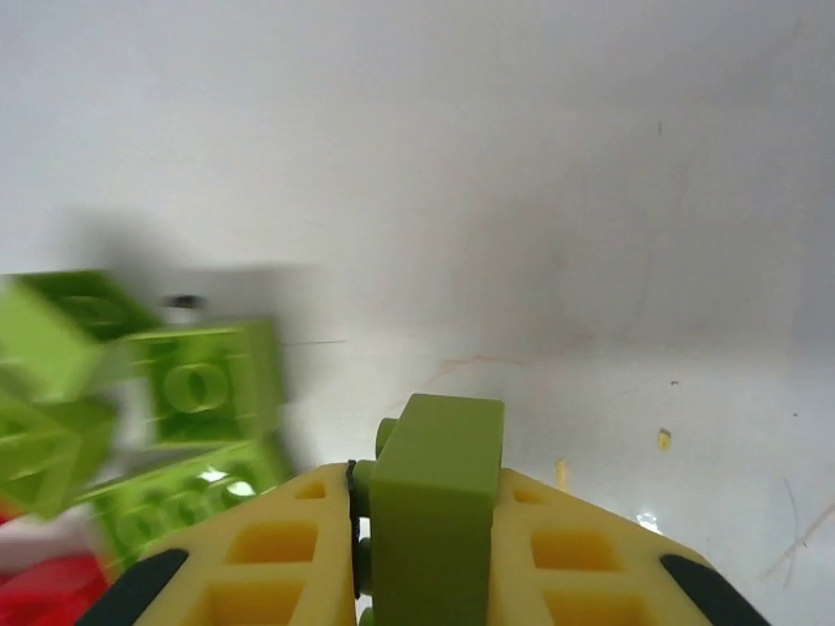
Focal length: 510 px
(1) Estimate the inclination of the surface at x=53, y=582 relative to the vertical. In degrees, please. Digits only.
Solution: 5
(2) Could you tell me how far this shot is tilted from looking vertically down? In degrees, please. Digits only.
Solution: 12
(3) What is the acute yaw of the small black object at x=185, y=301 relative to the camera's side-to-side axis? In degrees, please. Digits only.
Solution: 1
